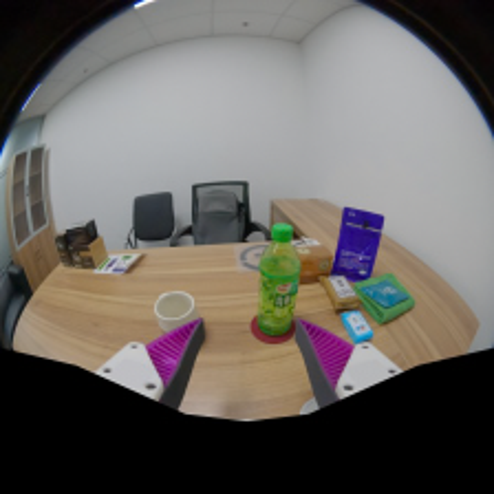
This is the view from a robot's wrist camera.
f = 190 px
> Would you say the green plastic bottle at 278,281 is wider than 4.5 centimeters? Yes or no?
Yes
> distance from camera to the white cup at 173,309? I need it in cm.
33.9 centimeters
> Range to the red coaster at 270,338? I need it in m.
0.325 meters
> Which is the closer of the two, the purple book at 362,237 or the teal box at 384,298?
The teal box
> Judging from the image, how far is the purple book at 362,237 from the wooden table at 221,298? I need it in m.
0.392 meters
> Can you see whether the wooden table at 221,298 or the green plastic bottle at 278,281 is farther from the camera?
The wooden table
